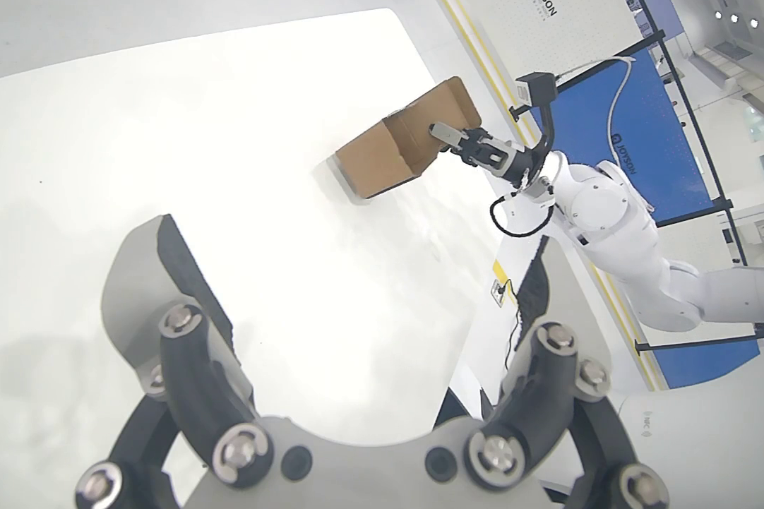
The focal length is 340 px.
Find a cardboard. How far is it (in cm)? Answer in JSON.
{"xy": [397, 148], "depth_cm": 42.2}
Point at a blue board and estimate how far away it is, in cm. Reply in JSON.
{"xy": [648, 138], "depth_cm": 260.2}
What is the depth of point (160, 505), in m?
0.064
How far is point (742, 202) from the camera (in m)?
3.095
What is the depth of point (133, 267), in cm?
8.0
